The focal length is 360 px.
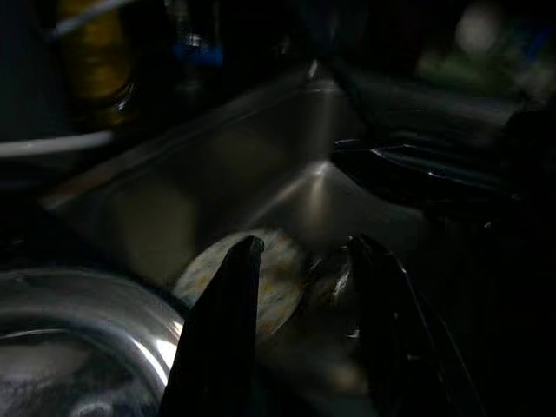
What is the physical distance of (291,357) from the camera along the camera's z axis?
38.0 centimetres

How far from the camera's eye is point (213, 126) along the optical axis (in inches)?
16.42

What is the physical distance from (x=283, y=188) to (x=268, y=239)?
105 millimetres

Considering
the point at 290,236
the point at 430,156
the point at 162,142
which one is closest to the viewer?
the point at 430,156

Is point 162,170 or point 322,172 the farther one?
point 322,172

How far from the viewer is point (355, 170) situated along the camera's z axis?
0.483 ft

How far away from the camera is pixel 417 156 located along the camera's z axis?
0.13 meters

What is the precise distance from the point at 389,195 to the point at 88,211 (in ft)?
0.87

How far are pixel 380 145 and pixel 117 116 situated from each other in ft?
1.15

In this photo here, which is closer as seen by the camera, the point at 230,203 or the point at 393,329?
the point at 393,329

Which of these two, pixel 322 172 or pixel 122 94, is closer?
pixel 122 94

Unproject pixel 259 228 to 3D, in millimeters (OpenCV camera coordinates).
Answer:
(-33, 31, 531)

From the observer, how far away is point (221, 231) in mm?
487

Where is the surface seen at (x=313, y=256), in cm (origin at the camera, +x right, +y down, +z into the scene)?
(4.6, 7.1, 50.6)

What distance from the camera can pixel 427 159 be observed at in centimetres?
13.2

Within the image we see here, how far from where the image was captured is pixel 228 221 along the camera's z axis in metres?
0.50

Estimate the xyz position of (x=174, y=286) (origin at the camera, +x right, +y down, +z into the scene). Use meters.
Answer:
(-0.130, 0.096, 0.430)

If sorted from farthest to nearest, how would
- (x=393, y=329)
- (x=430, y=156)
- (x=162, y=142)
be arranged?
(x=162, y=142), (x=430, y=156), (x=393, y=329)

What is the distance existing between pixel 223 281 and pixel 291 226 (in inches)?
18.32

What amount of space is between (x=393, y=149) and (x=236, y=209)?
38.4 cm

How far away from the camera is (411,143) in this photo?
0.447 ft

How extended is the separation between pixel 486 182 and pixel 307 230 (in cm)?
41.9

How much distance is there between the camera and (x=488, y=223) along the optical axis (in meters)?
0.14
